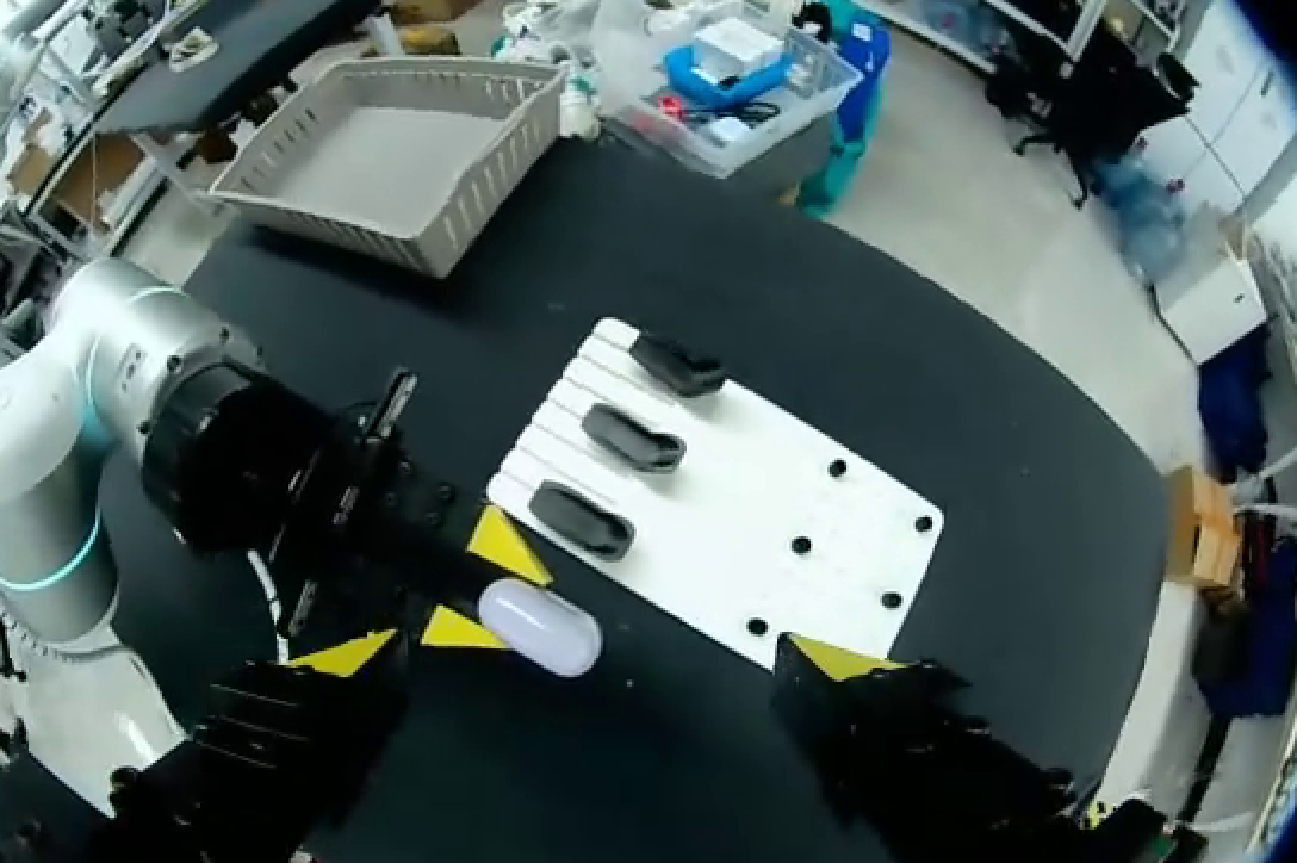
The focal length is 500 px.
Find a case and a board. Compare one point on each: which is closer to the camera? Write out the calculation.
Case: at (540, 625), depth ≈ 17.6 cm
Board: at (773, 513), depth ≈ 32.0 cm
Compare the depths: 17.6 < 32.0
Closer to the camera: case
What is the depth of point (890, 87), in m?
1.487
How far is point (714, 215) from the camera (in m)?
0.398
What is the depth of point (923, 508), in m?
0.310
